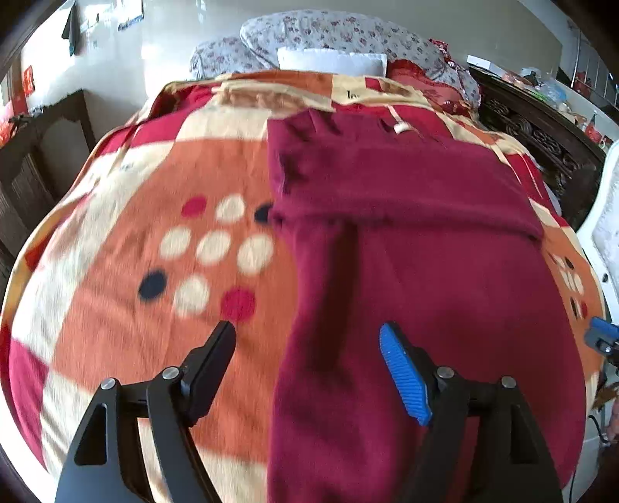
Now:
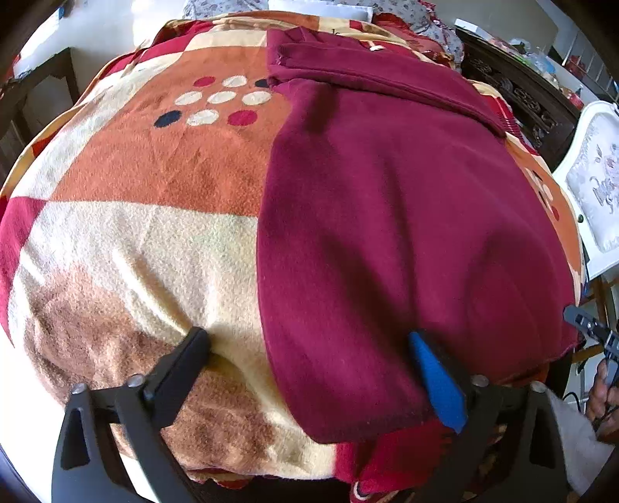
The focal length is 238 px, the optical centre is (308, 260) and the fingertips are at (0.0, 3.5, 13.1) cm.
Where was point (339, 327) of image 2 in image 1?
out of view
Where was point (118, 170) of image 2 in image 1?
[111, 364]
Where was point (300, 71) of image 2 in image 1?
[310, 210]
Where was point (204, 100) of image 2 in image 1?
[193, 250]
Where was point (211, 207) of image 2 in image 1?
[218, 447]
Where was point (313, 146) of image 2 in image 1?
[322, 396]
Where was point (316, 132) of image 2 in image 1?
[327, 367]
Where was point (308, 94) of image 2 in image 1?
[320, 269]
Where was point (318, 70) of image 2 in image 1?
[332, 206]
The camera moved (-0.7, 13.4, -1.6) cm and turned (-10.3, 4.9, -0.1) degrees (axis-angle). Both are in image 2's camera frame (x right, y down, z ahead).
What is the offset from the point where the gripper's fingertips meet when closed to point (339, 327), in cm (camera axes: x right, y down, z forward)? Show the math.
Match in image 1: out of view, so can't triangulate
Depth by eye ≈ 10.1 cm
Right of the camera = (x − centre x) × depth ÷ focal length = (339 − 308) × 10.1 ÷ 238 = 1.3 cm
Down from the camera = (y − centre y) × depth ÷ focal length = (327 − 260) × 10.1 ÷ 238 = 2.8 cm
From the fingertips = (right, down, depth) − fingertips = (1.3, 2.8, 10.1) − (0.0, 3.5, 13.1) = (1.3, -0.7, -3.0) cm
Would the fingertips close on that exact spot? maybe
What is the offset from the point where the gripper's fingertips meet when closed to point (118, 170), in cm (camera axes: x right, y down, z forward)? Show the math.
Match in image 1: (111, 364)
Lens distortion: too large to triangulate
Depth by eye ≈ 14.1 cm
Right of the camera ≈ -15.8 cm
Down from the camera ≈ -7.5 cm
From the fingertips = (right, down, depth) − fingertips = (-15.8, -7.5, 14.1) − (0.0, 3.5, 13.1) = (-15.8, -11.0, 1.0) cm
Would the fingertips close on that exact spot? no
